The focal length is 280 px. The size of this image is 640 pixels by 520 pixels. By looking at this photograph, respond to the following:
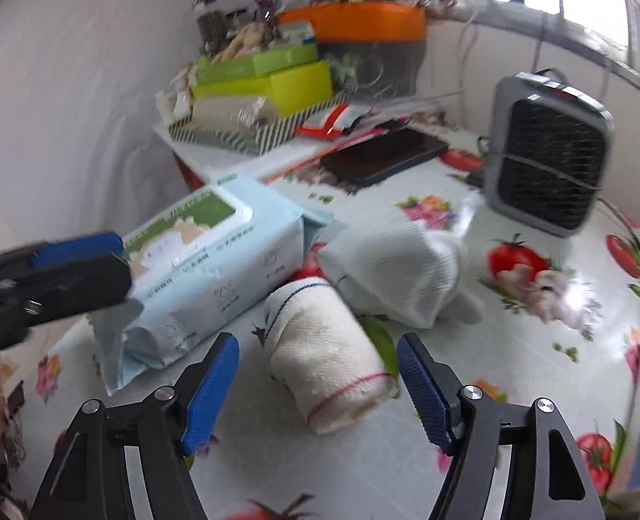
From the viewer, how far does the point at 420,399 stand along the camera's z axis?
0.275ft

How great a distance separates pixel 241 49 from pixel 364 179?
60.8 centimetres

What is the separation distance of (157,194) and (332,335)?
99.1 centimetres

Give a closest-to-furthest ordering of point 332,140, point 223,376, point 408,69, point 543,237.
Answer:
point 223,376 < point 543,237 < point 332,140 < point 408,69

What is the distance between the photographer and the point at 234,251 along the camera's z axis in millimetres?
146

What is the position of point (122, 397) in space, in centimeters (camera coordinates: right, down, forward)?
(-13.9, 9.7, 13.9)

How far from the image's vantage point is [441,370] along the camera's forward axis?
0.083m

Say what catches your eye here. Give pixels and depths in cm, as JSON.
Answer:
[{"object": "folded white sock", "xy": [398, 275], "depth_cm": 13.2}, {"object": "cream rolled cloth", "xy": [331, 360], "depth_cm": 10.7}, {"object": "flowered tablecloth", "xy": [537, 365], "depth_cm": 12.2}]

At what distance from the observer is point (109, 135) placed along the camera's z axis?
0.629 meters

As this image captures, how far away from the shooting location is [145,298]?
0.404ft

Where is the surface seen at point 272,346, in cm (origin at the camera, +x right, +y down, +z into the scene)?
(-2.3, 4.1, 12.6)

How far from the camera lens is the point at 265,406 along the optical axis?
0.136 m

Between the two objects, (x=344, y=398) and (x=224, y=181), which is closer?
(x=344, y=398)

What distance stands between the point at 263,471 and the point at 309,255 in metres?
0.149

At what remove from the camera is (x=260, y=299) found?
0.611 ft

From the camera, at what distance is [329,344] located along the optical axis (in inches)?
4.43

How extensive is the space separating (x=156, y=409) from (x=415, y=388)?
0.289 feet

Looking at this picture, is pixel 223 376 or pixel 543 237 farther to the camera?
pixel 543 237
